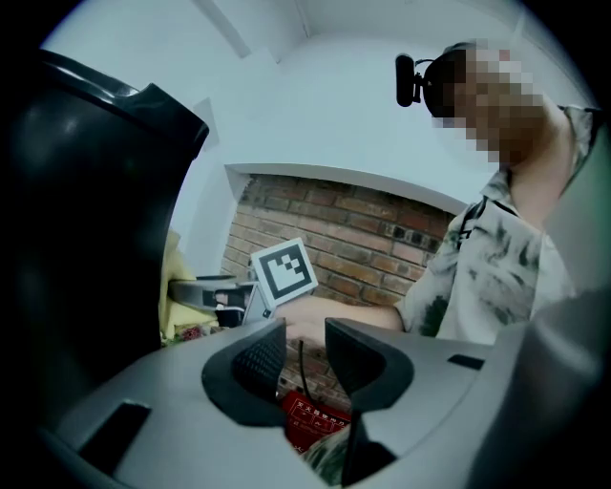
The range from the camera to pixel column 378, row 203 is 48.2 centimeters.
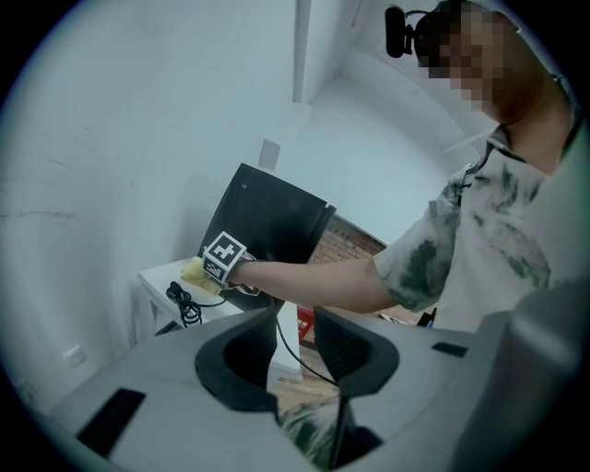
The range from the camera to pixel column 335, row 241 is 136.4 centimeters.
